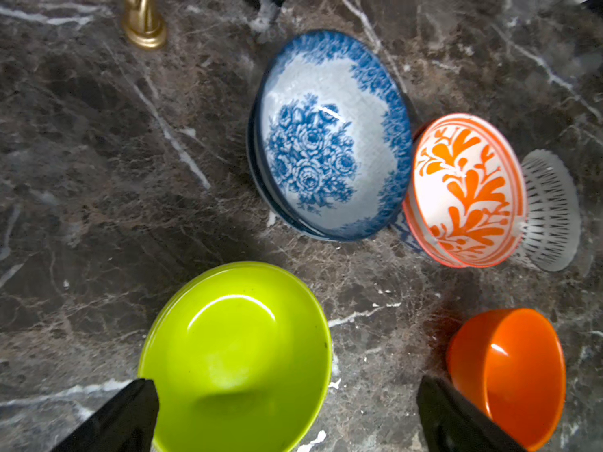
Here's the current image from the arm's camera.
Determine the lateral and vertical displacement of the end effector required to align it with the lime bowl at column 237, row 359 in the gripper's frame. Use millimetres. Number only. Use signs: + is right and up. -36, -76
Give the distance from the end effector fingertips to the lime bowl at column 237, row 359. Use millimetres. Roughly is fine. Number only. 114
